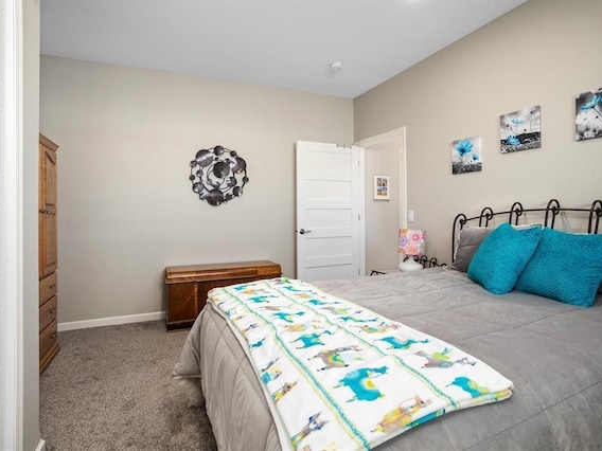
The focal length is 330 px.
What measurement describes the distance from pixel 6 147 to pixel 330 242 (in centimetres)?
335

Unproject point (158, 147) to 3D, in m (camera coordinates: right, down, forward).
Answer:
(-1.56, -0.86, 3.66)

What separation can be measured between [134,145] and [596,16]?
157 inches

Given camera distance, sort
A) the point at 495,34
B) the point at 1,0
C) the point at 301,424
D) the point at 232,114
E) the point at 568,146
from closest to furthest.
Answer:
the point at 301,424
the point at 1,0
the point at 568,146
the point at 495,34
the point at 232,114

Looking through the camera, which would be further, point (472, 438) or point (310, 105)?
point (310, 105)

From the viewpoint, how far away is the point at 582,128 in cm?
209

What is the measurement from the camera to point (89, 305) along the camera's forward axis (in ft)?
11.3

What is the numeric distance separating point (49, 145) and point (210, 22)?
5.29ft

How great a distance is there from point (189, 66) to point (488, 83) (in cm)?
292

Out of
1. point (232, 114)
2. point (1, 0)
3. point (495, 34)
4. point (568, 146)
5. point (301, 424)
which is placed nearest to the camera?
point (301, 424)

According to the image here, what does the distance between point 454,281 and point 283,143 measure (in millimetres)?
2779

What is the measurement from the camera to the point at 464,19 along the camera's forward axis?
8.66 feet

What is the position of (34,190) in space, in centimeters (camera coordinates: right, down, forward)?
(-123, -16, 156)

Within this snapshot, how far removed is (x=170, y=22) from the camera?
2.74 m

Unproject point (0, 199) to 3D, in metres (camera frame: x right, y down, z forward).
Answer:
(-1.12, -0.10, 1.26)

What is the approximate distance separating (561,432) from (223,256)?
3473 mm

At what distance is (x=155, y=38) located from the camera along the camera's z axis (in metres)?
2.99

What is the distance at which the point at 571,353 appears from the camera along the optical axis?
1068 mm

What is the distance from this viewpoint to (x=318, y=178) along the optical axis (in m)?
4.16

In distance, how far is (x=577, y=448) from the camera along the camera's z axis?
2.91ft

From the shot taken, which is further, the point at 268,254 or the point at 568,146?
the point at 268,254

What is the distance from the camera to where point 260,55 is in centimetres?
330

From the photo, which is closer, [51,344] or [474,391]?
[474,391]
